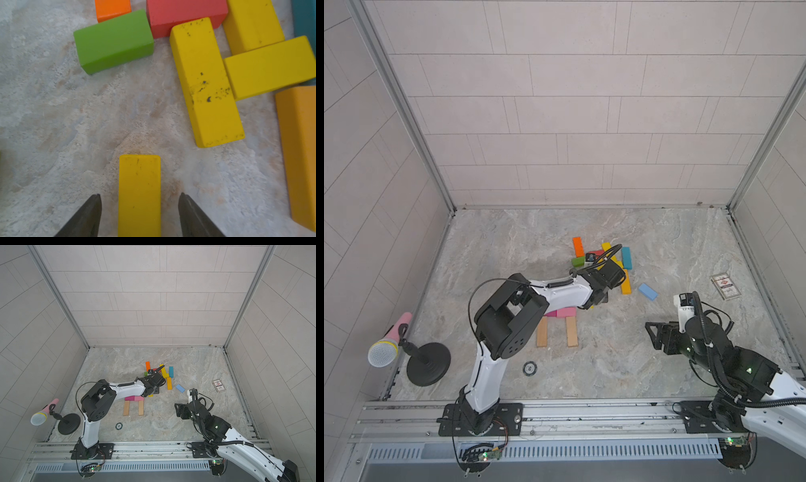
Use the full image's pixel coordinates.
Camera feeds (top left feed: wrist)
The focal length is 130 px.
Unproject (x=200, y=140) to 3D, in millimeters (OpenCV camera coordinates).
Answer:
(29, 15, 98)

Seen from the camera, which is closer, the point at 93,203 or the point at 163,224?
the point at 93,203

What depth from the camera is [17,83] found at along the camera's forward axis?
10.0 cm

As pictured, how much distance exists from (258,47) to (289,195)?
0.101m

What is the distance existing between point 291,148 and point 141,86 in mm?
113

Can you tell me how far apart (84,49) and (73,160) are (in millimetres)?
81

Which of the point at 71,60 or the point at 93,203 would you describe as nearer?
the point at 93,203

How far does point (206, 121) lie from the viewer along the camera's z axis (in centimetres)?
9.7

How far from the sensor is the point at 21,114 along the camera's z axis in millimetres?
96

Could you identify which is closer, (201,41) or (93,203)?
(93,203)

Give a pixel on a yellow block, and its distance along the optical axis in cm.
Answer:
(139, 174), 8.8 cm

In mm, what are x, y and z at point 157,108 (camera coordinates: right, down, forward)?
(-1, -7, 107)

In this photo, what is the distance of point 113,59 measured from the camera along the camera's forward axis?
3.98 inches

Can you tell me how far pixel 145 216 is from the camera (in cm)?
8.6

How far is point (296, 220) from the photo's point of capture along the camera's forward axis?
0.334ft

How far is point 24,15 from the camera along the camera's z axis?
0.358 ft

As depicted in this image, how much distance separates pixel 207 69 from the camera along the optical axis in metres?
0.102

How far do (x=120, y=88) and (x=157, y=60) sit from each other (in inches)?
1.49
